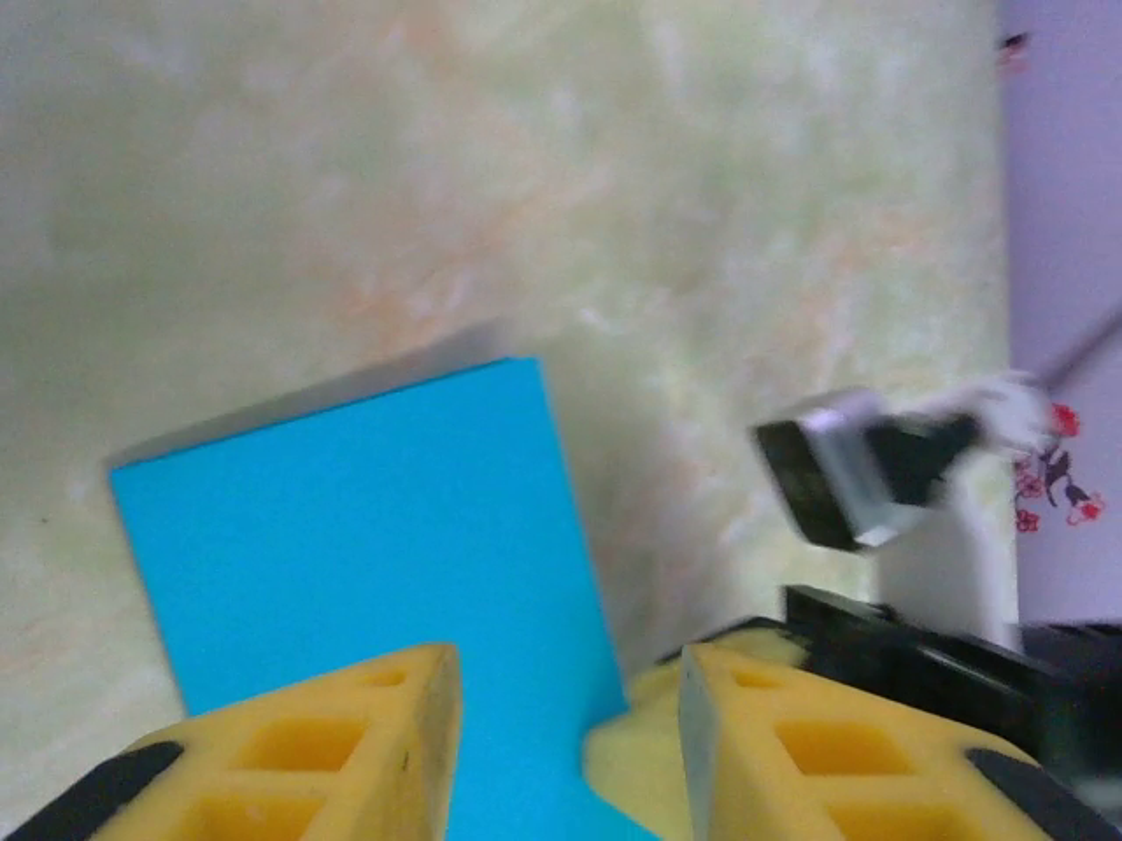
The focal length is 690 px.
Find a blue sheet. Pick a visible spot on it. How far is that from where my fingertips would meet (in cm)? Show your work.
Where the fingertips would meet: pixel (569, 635), depth: about 9.5 cm
Blue sheet: pixel (312, 544), depth: about 14.8 cm
Ahead = object depth - fingertip depth = 14.8 - 9.5 = 5.3 cm
Right of the fingertips: about -5.5 cm
Down from the fingertips: about -0.3 cm
Straight-line distance = sqrt(ahead^2 + right^2 + down^2) = sqrt(5.3^2 + (-5.5)^2 + (-0.3)^2) = 7.6 cm
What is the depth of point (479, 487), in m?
0.173
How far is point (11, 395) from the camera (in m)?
0.117
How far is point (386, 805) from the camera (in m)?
0.064
